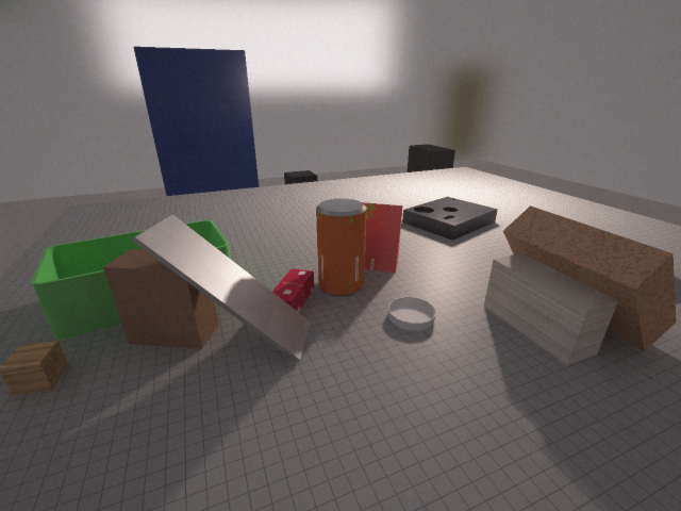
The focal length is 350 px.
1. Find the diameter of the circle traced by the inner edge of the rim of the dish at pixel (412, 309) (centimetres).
5.6 centimeters
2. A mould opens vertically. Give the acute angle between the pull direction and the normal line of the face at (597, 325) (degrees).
90°
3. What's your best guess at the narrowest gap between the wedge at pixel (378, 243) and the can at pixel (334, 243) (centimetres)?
2.8 centimeters
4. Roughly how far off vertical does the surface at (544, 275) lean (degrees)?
90°
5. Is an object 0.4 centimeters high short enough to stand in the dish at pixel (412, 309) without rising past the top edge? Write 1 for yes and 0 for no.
1
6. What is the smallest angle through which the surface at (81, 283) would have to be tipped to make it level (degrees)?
90°
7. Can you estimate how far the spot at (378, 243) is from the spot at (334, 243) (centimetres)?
12.1 centimeters
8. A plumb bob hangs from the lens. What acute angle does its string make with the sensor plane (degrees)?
26°
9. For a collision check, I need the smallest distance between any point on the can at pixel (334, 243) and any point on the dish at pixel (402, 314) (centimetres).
5.4 centimeters
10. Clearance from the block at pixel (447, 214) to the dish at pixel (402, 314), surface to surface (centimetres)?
24.4 centimeters
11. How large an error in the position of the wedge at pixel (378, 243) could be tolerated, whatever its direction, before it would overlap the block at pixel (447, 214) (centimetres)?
15.3 centimeters
